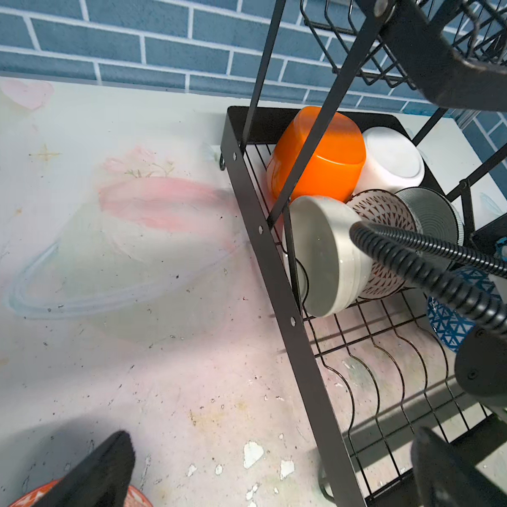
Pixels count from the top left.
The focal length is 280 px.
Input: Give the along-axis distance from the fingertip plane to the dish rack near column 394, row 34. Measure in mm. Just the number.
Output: 101
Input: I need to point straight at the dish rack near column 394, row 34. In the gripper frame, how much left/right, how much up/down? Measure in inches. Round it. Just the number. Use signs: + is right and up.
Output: (2, 5)
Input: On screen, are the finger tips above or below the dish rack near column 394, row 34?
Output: below
